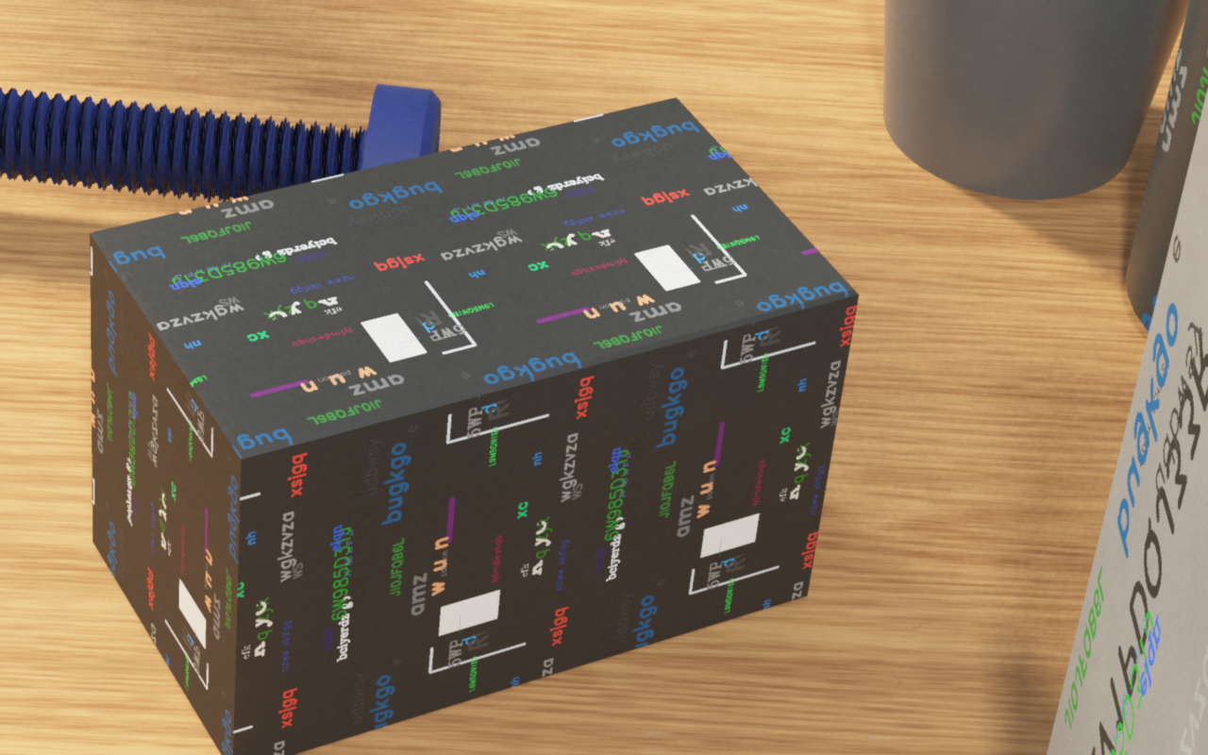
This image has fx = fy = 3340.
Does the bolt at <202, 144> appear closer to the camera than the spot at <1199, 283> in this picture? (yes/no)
no

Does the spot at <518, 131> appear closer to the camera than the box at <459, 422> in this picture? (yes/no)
no

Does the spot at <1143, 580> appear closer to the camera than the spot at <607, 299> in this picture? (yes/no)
yes

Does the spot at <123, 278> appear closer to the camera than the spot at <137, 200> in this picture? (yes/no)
yes

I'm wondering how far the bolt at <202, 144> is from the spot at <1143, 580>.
around 0.281 meters

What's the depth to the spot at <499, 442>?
around 0.571 meters

